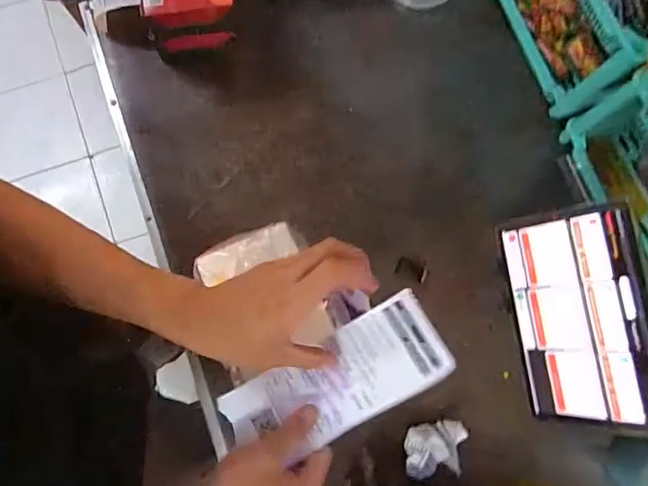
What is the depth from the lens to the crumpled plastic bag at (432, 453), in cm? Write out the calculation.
Edge pixels: (403, 439), (467, 439)
Physical size parallel to the image plane ≈ 7.8 cm
Size in the image = 467 − 403 = 64 px
Focal length ≈ 480 px
Distance = focal length × physical size ÷ size in the image = 480 × 7.8 ÷ 64 = 58.5 cm
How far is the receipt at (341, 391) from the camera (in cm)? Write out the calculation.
Edge pixels: (235, 443), (434, 327)
Physical size parallel to the image plane ≈ 20.2 cm
Size in the image = √((434 − 235)² + (443 − 327)²) = 230 px
Distance = focal length × physical size ÷ size in the image = 480 × 20.2 ÷ 230 = 42.2 cm
